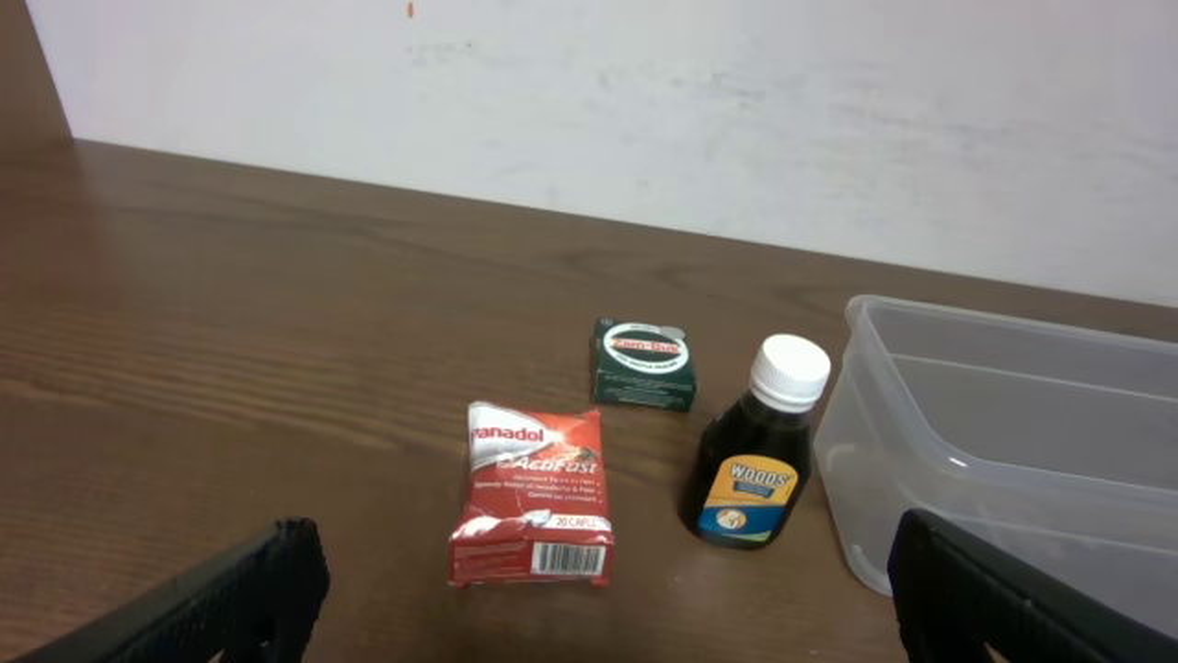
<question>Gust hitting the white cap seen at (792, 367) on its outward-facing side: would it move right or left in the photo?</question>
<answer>left</answer>
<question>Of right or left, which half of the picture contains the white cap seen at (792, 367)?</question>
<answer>right</answer>
